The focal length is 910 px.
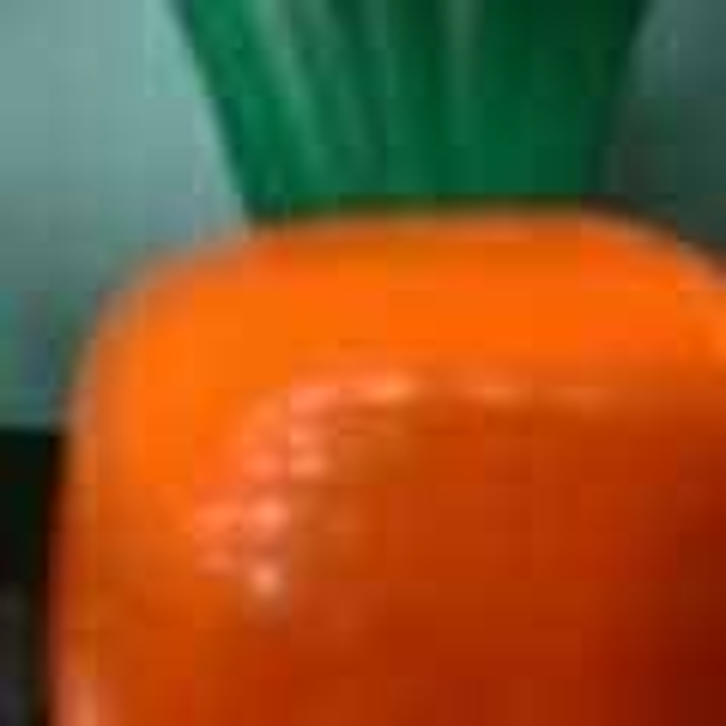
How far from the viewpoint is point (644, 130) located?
0.527 ft

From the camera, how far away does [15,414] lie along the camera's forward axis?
0.161m

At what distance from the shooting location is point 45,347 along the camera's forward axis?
0.161 m

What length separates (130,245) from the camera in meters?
0.161

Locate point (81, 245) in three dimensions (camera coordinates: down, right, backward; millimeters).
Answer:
(-25, -54, -160)

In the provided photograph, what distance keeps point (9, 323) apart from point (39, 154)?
0.029 m

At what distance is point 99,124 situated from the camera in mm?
158

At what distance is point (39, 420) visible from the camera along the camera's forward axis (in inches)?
6.38

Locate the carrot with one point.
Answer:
(378,468)

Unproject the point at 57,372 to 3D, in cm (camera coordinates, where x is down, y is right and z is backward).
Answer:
(-0.3, -5.9, -16.2)

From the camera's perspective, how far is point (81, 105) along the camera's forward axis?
157 millimetres

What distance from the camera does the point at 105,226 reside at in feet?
0.526

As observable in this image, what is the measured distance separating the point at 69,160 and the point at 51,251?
1.6 cm

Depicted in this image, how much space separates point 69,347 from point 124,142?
37 mm

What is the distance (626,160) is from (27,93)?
0.337 feet
